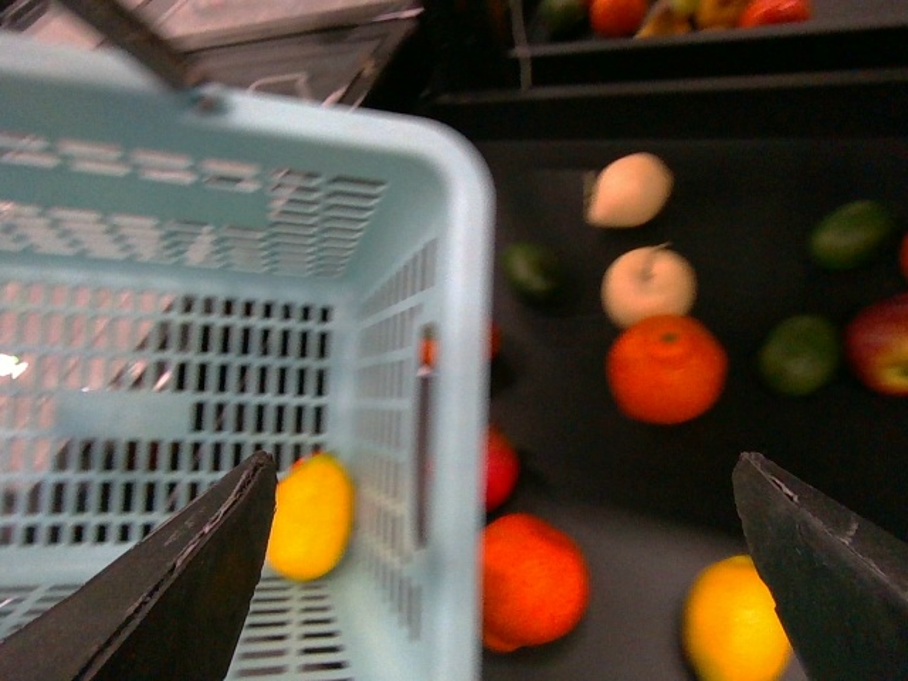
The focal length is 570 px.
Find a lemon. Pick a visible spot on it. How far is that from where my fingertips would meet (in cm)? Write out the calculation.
Where the fingertips would meet: at (498, 474), depth: about 10.0 cm
Lemon: at (312, 514), depth: about 37.5 cm
Forward = object depth - fingertip depth = 37.5 - 10.0 = 27.5 cm
Right of the fingertips: about -10.2 cm
Down from the fingertips: about 8.9 cm
Distance = sqrt(forward^2 + right^2 + down^2) = sqrt(27.5^2 + (-10.2)^2 + 8.9^2) = 30.7 cm
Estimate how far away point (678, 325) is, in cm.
47.6
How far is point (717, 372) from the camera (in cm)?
47.4
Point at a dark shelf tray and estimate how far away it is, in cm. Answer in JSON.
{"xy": [595, 426], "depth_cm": 53.5}
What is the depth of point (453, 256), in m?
0.263
